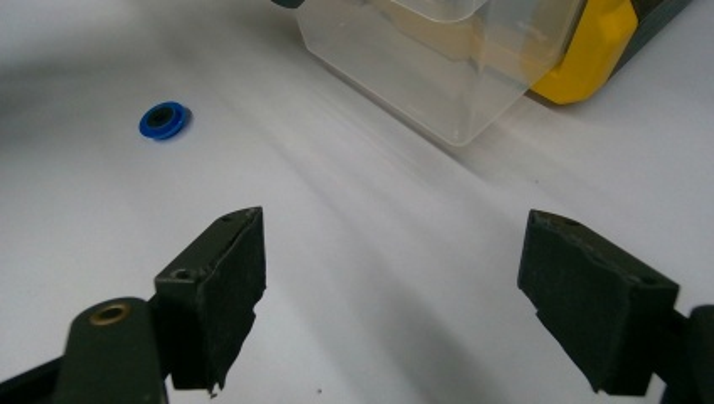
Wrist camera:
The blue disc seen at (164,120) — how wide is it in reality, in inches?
1.1 in
